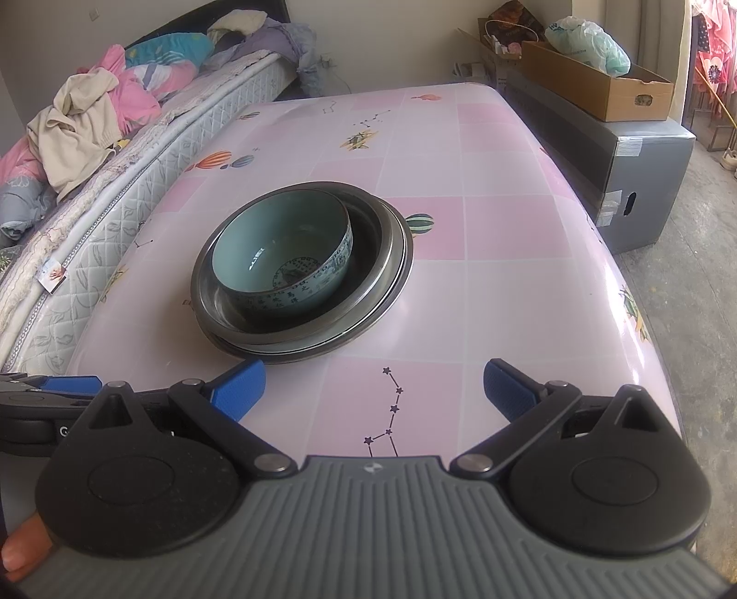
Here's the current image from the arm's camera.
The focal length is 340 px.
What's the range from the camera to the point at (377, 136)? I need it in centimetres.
50.0 cm.

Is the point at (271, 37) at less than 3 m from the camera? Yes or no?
Yes.

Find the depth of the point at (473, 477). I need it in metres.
0.052 m.

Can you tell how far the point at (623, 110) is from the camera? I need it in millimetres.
590 mm.

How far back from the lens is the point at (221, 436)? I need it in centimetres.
6.1 cm.

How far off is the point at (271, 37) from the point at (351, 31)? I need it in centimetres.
48.7 cm.

